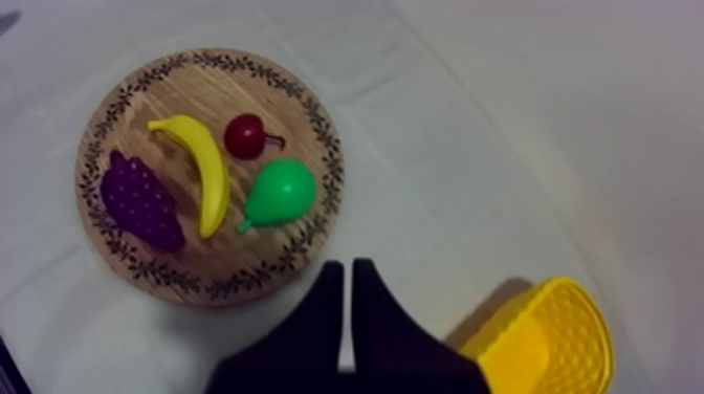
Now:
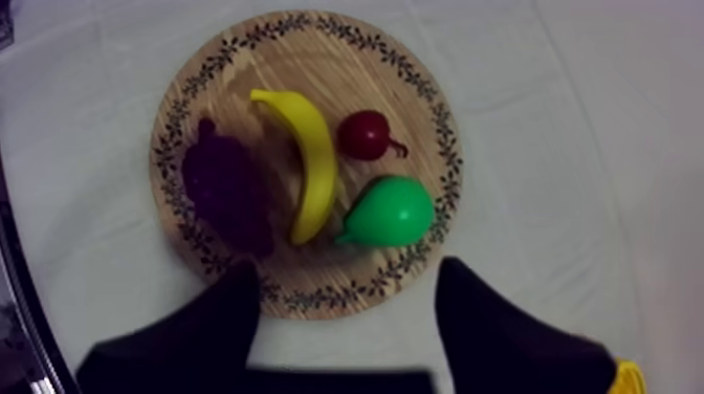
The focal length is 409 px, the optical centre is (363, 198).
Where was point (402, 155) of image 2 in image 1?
[281, 145]
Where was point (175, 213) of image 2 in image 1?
[102, 233]
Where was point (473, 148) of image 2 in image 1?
[350, 130]
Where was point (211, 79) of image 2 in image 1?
[115, 121]
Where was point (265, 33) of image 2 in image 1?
[153, 76]
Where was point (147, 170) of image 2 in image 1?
[75, 204]
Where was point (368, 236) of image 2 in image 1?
[264, 218]
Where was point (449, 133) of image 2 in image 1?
[322, 120]
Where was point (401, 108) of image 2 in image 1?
[275, 110]
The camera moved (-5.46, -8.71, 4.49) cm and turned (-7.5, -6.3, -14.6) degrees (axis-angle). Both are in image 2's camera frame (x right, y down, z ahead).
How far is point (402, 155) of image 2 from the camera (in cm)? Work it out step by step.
In image 1: (281, 145)
Lens distortion: small
Corrected for the turn = (281, 145) rotated by (7.5, 6.3, 14.6) degrees = (348, 77)
Disparity in y = 77 - 155 = -78 px
Pixels from centre = 77 - 198 = -121 px
Depth = (focal length × move down - pixels from centre × move ahead) / disparity = (409 × (-8.71) - (-121) × 4.49) / (-78) = (-3562.39 - (-543.29)) / (-78) = -3019.1 / (-78) = 38.7 cm
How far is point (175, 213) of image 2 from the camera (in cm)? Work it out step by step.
In image 1: (102, 233)
Lens distortion: too large to triangulate
Depth by eye ≈ 33.0 cm
